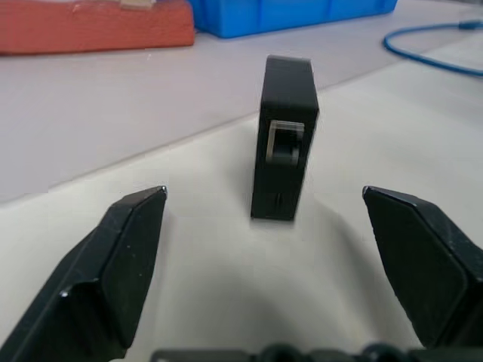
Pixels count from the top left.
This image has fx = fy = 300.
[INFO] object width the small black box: 0.7 in
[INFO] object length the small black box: 2.6 in
